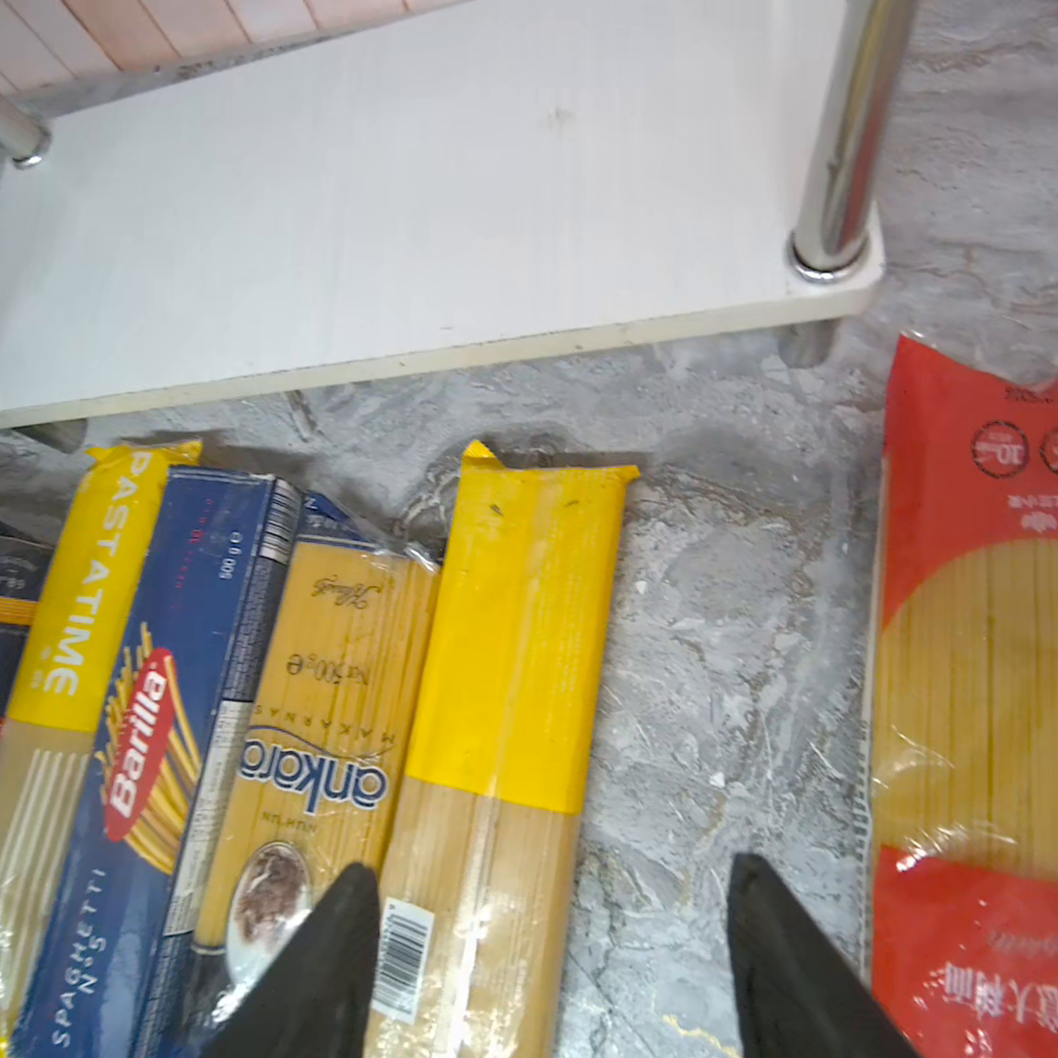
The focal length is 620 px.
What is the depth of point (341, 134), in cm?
33.0
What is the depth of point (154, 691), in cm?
29.7
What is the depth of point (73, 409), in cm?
33.6
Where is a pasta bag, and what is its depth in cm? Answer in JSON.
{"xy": [994, 754], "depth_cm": 22.1}
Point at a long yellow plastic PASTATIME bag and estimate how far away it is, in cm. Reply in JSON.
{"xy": [478, 869], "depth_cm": 25.5}
